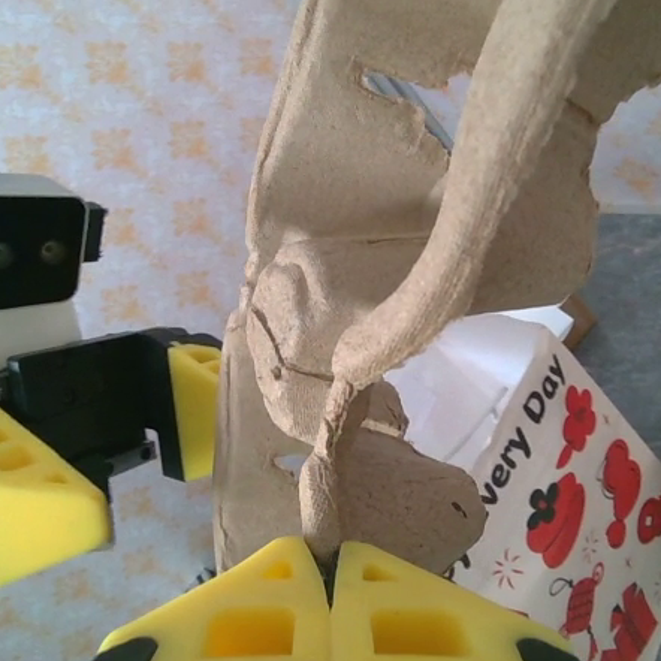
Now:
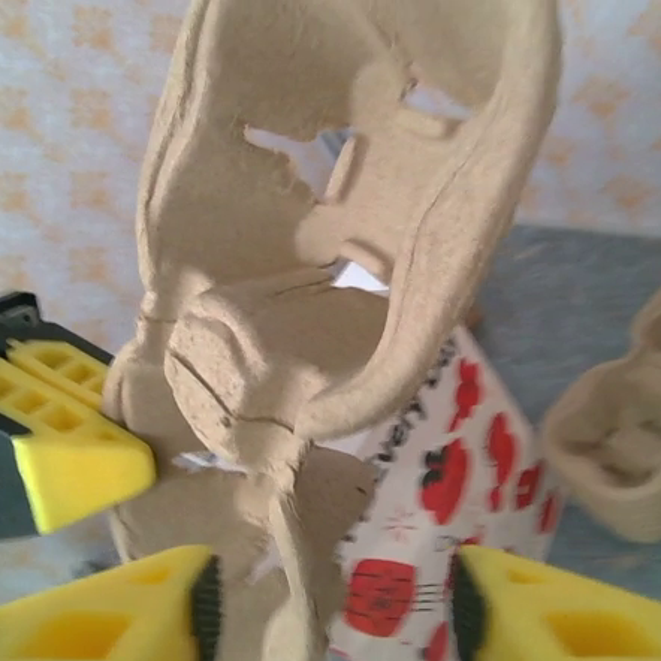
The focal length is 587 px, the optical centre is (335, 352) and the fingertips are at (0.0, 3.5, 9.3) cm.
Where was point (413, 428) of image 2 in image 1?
[518, 466]
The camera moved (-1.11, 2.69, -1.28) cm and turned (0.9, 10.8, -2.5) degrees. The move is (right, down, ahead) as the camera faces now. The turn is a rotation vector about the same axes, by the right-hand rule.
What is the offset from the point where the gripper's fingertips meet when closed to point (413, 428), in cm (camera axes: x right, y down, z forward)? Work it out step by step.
Match in image 1: (518, 466)
Lens distortion: small
With the camera's turn undone = (518, 466) rotated by (-0.9, -10.8, 2.5) degrees = (397, 476)
Parallax in y = 476 - 428 = 48 px
Pixels from centre = 476 - 352 = 124 px
Depth = (focal length * move down - pixels from centre * move ahead) / parallax = (587 * 2.69 - 124 * (-1.28)) / 48 = (1579.03 - (-158.72)) / 48 = 1737.75 / 48 = 36.2 cm
Right of the camera = (x - centre x) * depth / focal length = (413 - 335) * 36.2 / 587 = 4.8 cm
Down from the camera = (y - centre y) * depth / focal length = (428 - 352) * 36.2 / 587 = 4.7 cm
Offset = (right, down, depth) - fingertips = (4.8, 4.7, 36.2) - (0.0, 3.5, 9.3) = (4.8, 1.2, 26.9) cm
Between the fingers? no
